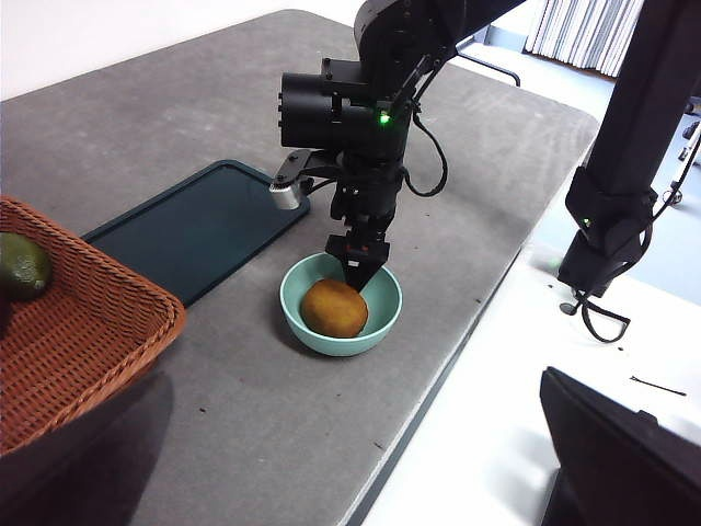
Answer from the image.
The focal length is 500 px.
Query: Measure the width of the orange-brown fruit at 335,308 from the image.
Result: 6.7 cm
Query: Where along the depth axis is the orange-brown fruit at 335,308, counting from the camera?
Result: 48.7 cm
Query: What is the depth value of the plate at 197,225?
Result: 61.1 cm
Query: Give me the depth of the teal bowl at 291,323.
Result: 47.2 cm
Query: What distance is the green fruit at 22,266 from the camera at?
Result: 46.5 cm
